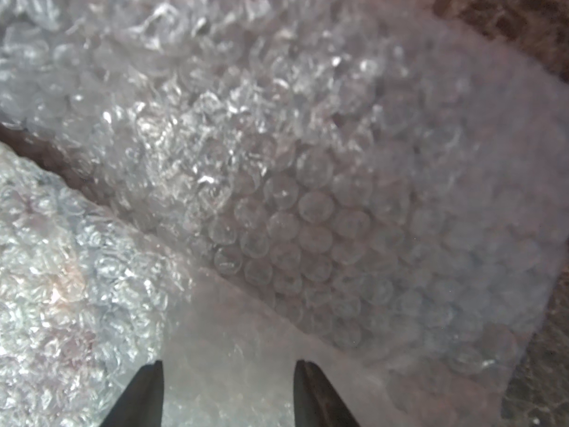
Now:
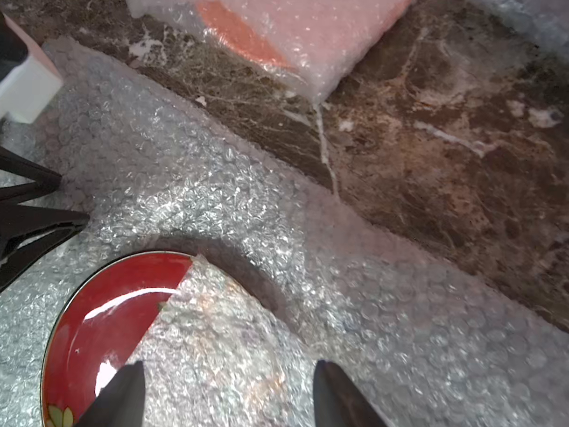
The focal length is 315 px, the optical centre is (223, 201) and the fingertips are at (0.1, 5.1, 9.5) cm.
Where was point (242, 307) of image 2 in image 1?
[1, 168]
